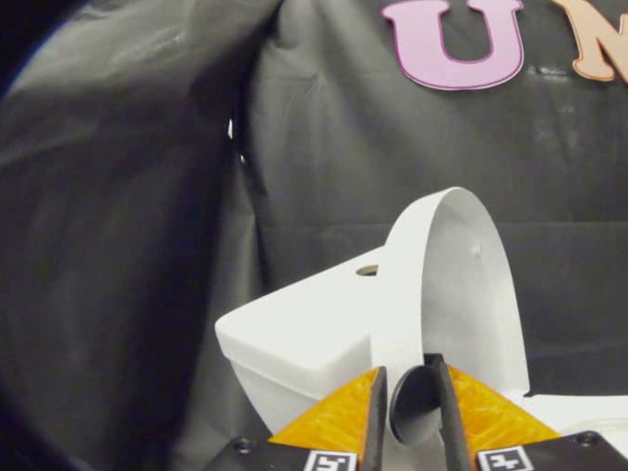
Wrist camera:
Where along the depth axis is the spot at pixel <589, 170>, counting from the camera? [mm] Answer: 404
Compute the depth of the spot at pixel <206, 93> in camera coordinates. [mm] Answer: 462
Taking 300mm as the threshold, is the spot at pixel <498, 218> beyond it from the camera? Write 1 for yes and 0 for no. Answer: 1
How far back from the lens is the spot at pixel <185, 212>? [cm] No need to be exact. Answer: 46
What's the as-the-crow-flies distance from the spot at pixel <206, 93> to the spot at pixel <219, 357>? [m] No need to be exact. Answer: 0.50
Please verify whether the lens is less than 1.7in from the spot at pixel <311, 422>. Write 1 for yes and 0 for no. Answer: 0
